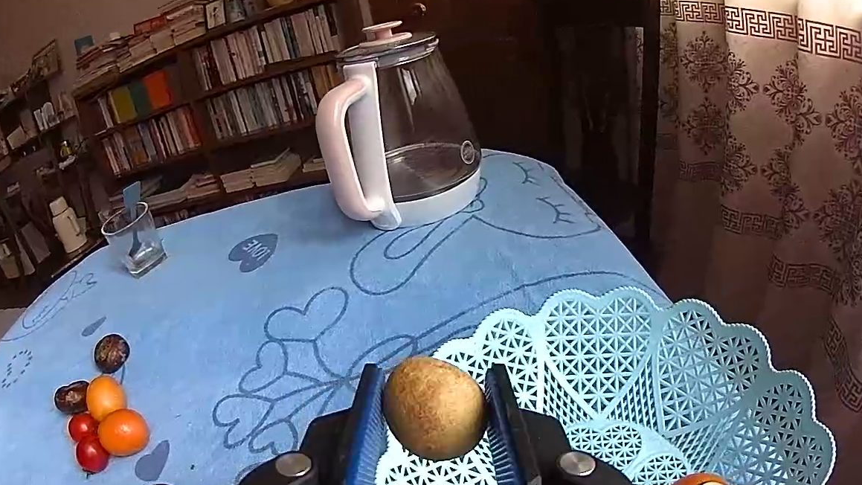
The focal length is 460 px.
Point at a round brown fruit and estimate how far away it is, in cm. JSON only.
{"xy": [433, 402], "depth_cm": 10.2}
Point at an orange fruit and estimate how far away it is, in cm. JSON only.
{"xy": [123, 433], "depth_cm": 25.6}
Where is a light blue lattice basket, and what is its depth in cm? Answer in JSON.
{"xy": [665, 393], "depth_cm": 23.2}
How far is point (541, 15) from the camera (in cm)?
117.5
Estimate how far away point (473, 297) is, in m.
0.35
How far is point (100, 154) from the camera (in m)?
2.00
